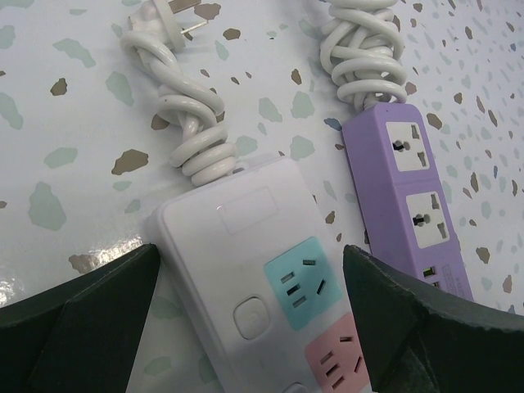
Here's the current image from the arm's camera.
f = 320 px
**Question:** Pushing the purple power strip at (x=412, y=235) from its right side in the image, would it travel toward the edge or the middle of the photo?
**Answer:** The middle

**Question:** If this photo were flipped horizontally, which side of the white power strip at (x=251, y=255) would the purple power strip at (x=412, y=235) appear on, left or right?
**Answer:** Left

